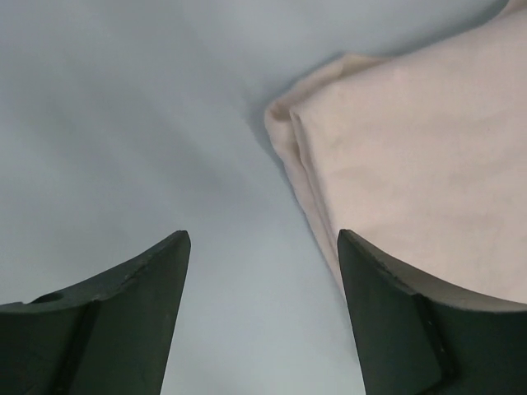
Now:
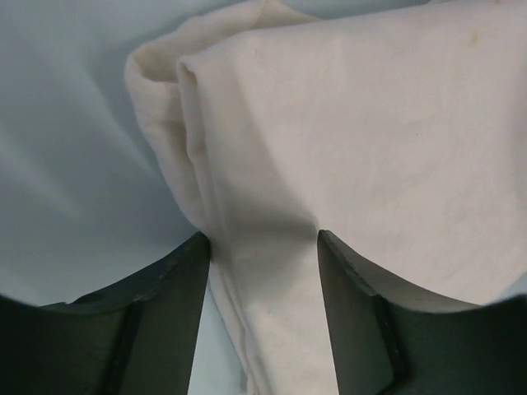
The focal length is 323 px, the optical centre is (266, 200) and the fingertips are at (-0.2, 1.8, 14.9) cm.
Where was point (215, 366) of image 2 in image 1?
[335, 325]
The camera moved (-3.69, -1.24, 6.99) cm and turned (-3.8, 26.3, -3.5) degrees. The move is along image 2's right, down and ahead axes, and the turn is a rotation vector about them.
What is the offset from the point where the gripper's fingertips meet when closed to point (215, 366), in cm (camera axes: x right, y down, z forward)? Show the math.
Same point in image 1: (335, 325)
Lens distortion: small
With the camera's turn undone = (335, 325) rotated by (3.8, -26.3, 3.5) degrees = (177, 302)
Parallax in y = 302 − 366 = -64 px
Pixels from centre = 302 − 200 = 102 px
Depth = (focal length × move down − pixels from centre × move ahead) ÷ parallax = (323 × (-1.24) − 102 × 6.99) ÷ (-64) = (-400.52 − 712.98) ÷ (-64) = -1113.5 ÷ (-64) = 17.4 cm
Right of the camera = (x − centre x) × depth ÷ focal length = (215 − 266) × 17.4 ÷ 323 = -2.7 cm
Down from the camera = (y − centre y) × depth ÷ focal length = (366 − 200) × 17.4 ÷ 323 = 8.9 cm
From the fingertips = (right, down, depth) − fingertips = (-2.7, 8.9, 17.4) − (-0.2, 1.8, 14.9) = (-2.5, 7.1, 2.5) cm
Would closing now pinch that exact spot? no
